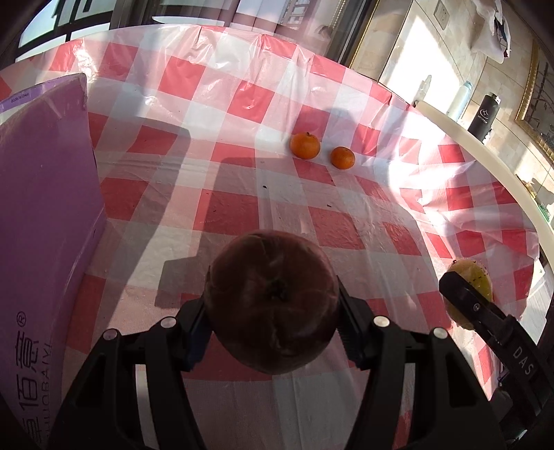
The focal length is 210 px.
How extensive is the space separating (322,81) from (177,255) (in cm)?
31.4

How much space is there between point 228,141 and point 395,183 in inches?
12.55

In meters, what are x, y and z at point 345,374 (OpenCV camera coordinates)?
(0.048, 0.101, 0.116)

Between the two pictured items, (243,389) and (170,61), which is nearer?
(243,389)

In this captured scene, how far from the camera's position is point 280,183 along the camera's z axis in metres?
0.247

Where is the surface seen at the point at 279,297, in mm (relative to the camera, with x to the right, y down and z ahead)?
(1, 25, 74)

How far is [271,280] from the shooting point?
0.252ft

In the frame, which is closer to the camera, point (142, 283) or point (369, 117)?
point (142, 283)

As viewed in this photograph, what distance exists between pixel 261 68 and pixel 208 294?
11.71 inches

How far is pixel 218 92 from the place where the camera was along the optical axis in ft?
0.819

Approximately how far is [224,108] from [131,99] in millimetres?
142

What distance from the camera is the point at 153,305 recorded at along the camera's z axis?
11.2cm

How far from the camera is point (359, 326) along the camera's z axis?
0.235 feet

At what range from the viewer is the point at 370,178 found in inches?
13.92

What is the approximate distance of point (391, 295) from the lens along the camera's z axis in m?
0.179

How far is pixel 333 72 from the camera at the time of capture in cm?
26.3

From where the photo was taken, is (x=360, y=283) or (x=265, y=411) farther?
(x=360, y=283)

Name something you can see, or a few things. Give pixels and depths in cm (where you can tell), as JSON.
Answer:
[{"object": "pale bottle", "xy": [458, 100]}, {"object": "dark brown round fruit", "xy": [272, 297], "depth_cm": 7.4}, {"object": "white ledge", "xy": [485, 152]}, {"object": "purple box", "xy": [41, 215]}, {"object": "black bottle", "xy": [485, 114]}]
